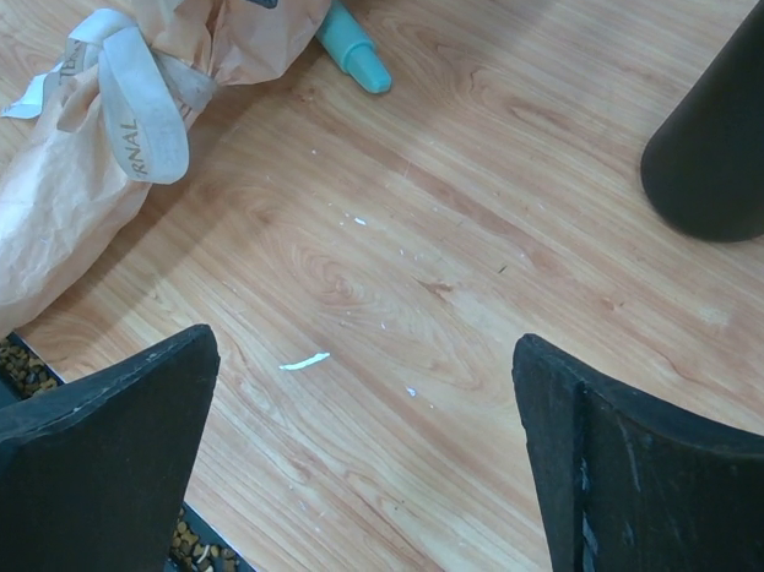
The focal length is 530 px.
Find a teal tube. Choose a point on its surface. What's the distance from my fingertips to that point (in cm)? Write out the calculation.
Where the fingertips would meet: at (362, 339), depth ≈ 14.9 cm
Teal tube: at (343, 38), depth ≈ 40.6 cm
Ahead = object depth − fingertip depth = 40.6 − 14.9 = 25.7 cm
Right of the fingertips ≈ -2.5 cm
Down from the fingertips ≈ -20.2 cm
Total distance = √(ahead² + right² + down²) = √(25.7² + (-2.5)² + (-20.2)²) = 32.8 cm
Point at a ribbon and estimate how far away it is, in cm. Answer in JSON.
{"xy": [152, 87], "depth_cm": 30.6}
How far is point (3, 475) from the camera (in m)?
0.067
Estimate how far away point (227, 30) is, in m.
0.335
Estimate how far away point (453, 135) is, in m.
0.399
